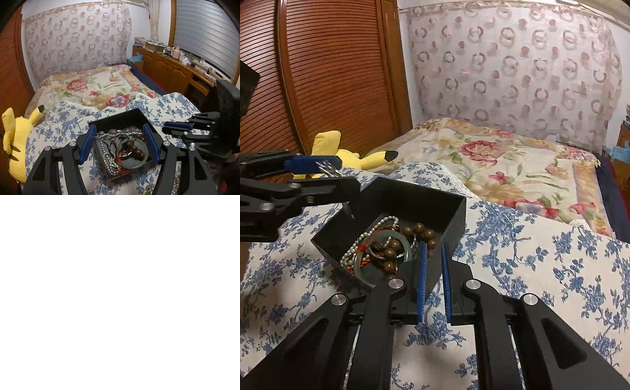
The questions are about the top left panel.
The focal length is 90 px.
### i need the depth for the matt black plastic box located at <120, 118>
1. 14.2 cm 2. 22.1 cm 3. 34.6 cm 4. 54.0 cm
2.

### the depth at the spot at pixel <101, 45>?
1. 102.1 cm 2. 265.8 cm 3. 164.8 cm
3.

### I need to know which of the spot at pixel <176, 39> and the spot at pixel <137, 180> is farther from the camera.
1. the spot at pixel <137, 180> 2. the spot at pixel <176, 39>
2.

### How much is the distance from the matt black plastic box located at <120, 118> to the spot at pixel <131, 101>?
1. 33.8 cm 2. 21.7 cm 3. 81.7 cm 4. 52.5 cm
4.

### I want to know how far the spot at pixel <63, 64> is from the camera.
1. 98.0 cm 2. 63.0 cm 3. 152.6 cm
3.

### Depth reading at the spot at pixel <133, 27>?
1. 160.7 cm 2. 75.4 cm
1.

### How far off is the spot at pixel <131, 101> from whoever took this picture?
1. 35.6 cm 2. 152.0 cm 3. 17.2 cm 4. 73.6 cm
4.

